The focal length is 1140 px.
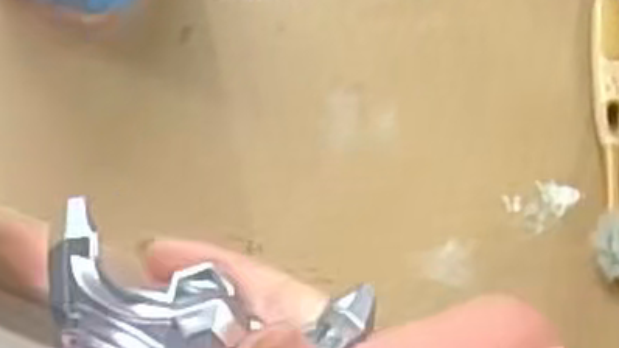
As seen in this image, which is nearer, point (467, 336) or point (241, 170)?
point (467, 336)

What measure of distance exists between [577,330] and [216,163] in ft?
0.50

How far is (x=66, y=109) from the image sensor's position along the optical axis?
0.46 meters

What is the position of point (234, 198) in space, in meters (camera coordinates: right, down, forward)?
(-0.030, 0.009, 0.453)

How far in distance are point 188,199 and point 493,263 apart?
121 mm

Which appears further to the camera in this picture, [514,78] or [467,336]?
[514,78]

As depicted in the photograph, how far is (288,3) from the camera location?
19.23 inches

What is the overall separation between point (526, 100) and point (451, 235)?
0.07 m

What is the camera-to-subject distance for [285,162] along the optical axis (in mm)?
460

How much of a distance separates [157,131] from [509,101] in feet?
0.48

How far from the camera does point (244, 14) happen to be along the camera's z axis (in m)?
0.48

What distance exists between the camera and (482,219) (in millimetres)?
456

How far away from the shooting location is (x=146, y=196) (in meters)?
0.45

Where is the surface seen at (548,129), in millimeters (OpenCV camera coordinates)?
(98, -19, 477)

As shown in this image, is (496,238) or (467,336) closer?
(467,336)

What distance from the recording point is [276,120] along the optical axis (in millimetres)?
468

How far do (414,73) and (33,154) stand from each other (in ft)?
0.53

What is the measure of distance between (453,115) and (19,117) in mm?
177

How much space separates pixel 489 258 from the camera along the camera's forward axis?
44.8 cm

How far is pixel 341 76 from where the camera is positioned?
1.562 ft

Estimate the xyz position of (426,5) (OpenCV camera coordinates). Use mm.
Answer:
(51, -74, 498)
